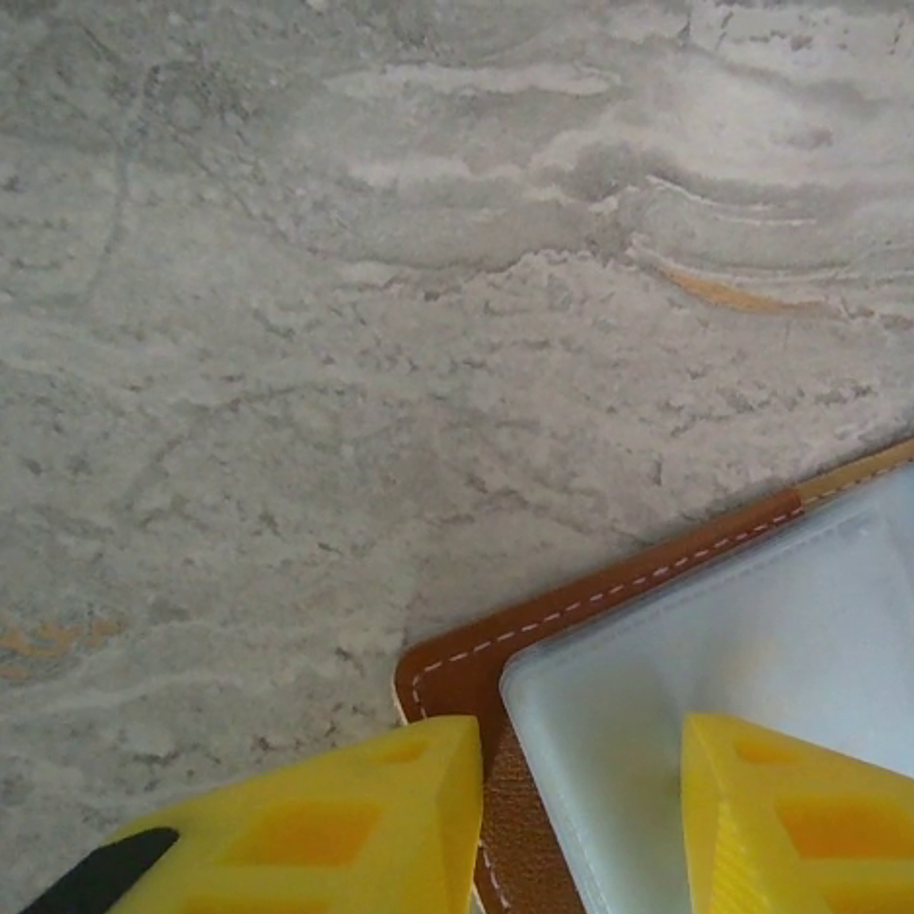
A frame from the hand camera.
fingertip move to the tan-brown leather card holder near (447, 673) (cm; use signs: + is right and up and forward) = (-1.6, +0.9, +0.5)
